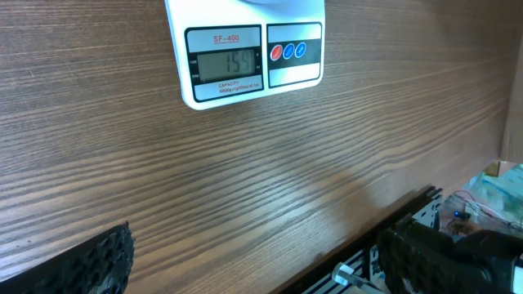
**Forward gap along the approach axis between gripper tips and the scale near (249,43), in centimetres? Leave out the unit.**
16.4

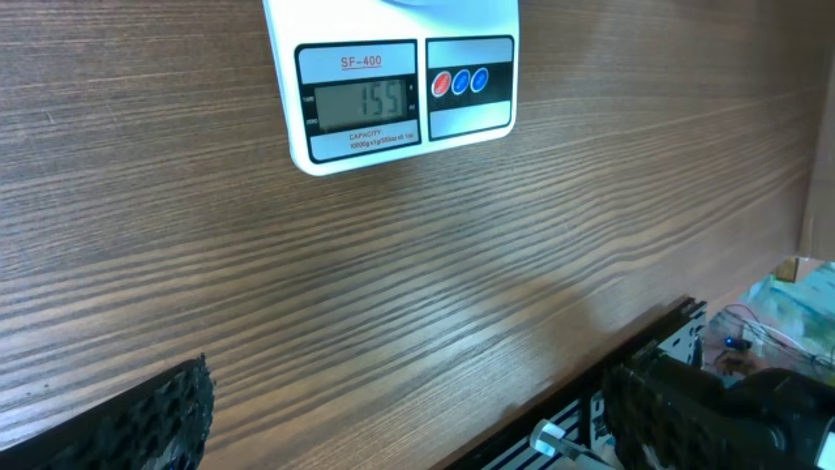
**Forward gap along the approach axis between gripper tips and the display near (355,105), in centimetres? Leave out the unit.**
14.9

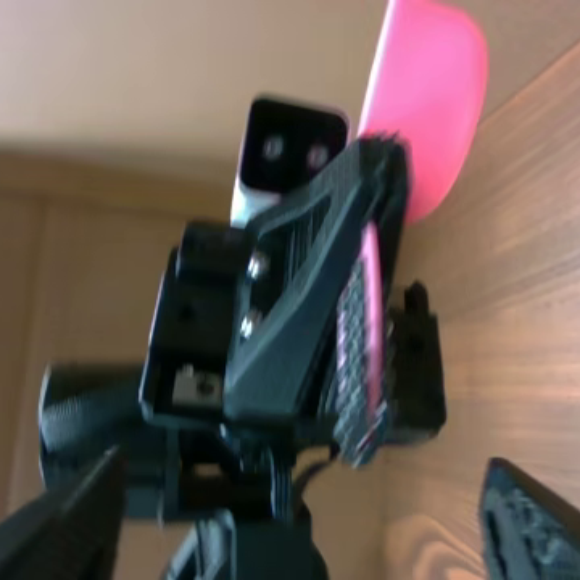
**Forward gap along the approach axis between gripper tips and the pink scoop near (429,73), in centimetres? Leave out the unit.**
8.5

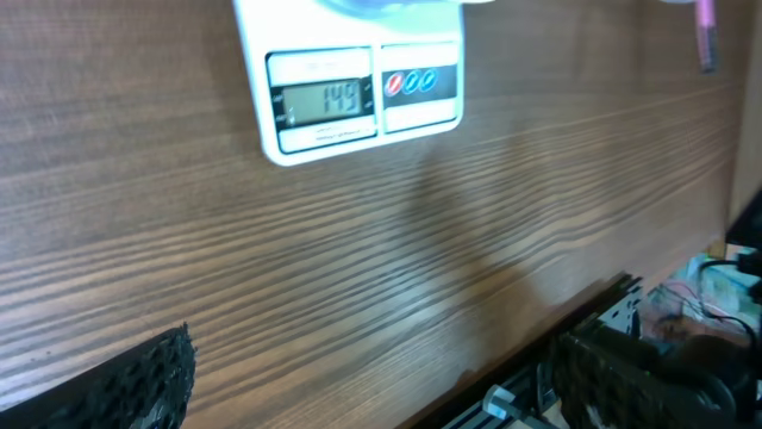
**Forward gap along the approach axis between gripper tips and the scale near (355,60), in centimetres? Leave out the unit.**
17.3

